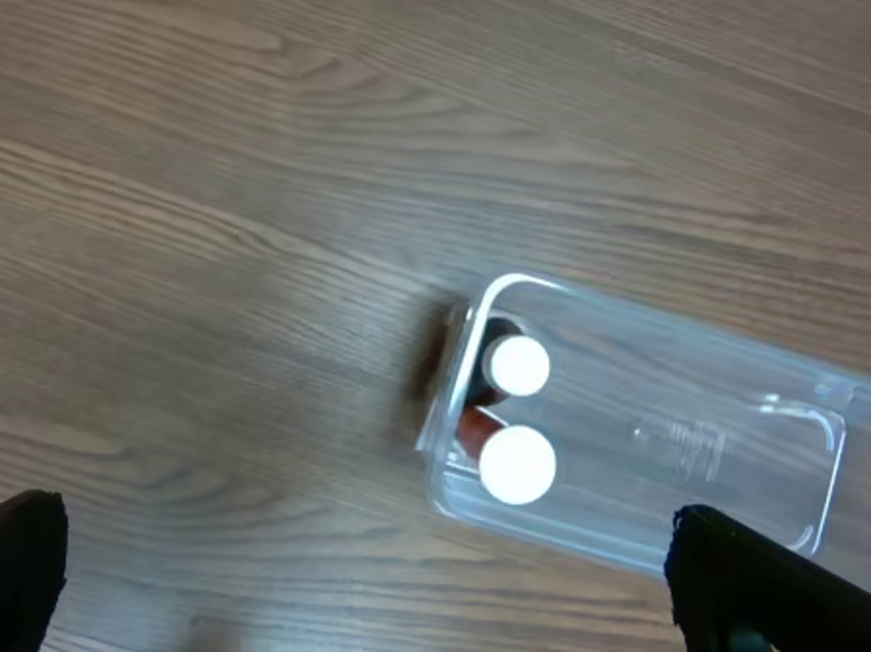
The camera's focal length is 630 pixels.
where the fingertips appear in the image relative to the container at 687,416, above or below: Below.
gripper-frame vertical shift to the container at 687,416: Down 19.0cm.
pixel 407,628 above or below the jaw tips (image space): Below.
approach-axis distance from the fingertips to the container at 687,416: 28.9cm.
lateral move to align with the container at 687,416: Right 22.3cm.
